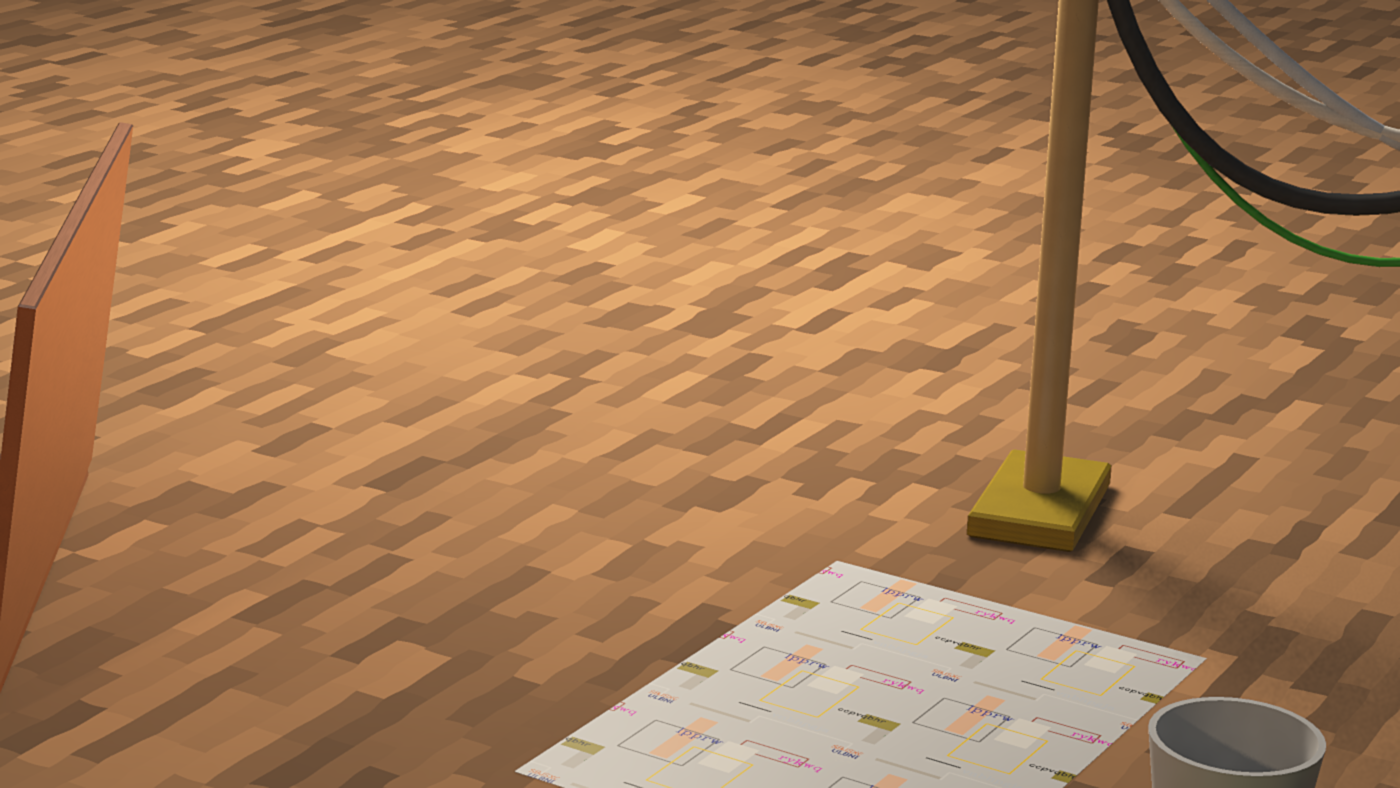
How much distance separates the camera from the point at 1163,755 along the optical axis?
1.17 meters

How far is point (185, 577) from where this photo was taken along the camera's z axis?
149.5 centimetres

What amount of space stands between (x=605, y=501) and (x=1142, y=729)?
37.3cm

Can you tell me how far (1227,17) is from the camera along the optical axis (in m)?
1.50

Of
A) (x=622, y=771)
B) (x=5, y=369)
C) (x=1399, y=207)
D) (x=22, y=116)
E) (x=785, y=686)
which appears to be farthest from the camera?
(x=22, y=116)

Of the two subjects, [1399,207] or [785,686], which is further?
[1399,207]

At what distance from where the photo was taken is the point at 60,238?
1356mm

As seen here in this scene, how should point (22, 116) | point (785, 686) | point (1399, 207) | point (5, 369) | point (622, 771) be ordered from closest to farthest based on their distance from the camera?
point (622, 771)
point (785, 686)
point (1399, 207)
point (5, 369)
point (22, 116)

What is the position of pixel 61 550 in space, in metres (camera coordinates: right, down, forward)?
(-0.335, 0.082, 1.523)

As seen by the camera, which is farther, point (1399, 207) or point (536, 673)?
point (1399, 207)

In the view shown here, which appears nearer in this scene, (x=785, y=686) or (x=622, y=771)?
(x=622, y=771)

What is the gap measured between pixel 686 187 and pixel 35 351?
0.99 meters

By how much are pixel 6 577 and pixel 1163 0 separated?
2.139ft

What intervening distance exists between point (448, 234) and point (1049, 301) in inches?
25.23

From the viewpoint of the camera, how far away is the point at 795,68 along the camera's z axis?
260.6cm

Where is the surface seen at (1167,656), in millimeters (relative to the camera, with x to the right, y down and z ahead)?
(232, 130, 1440)

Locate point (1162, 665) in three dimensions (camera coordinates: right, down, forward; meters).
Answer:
(0.228, 0.134, 1.430)

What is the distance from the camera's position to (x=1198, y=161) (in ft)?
5.00

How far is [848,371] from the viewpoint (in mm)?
1831

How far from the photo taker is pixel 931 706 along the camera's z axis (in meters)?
1.38

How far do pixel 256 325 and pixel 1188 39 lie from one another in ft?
3.95

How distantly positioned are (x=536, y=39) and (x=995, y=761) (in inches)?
57.99

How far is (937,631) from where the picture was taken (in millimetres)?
1460
